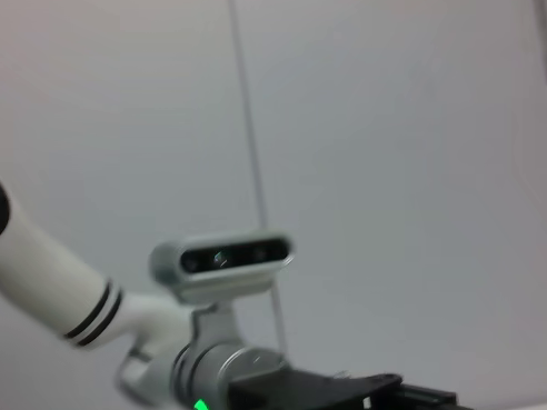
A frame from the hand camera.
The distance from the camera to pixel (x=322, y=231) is 82 cm.
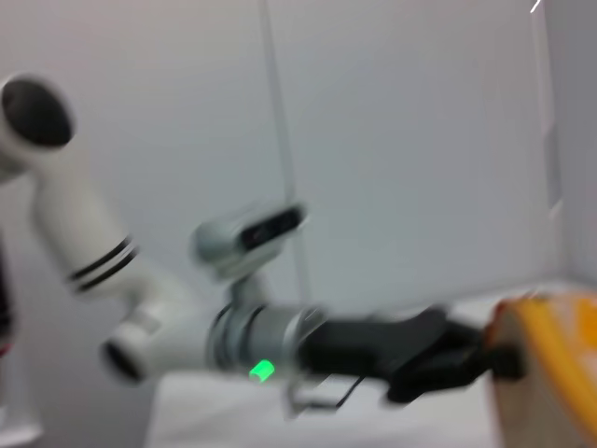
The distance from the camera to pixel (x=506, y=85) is 95 cm.
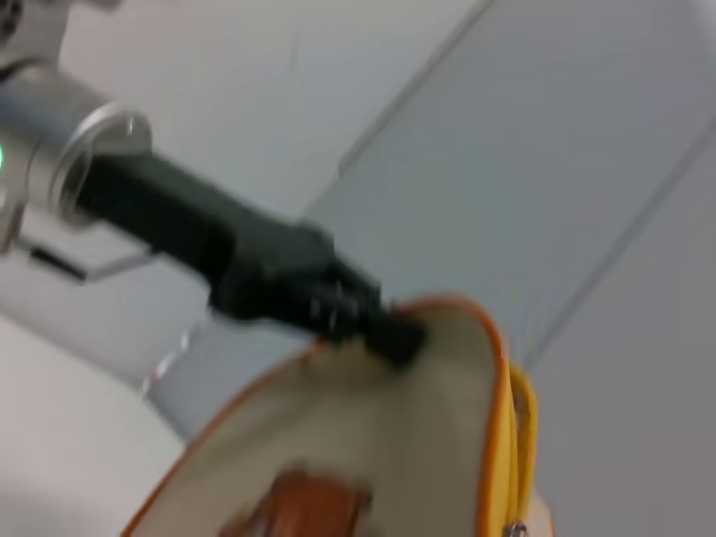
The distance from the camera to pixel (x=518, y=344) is 68 cm.
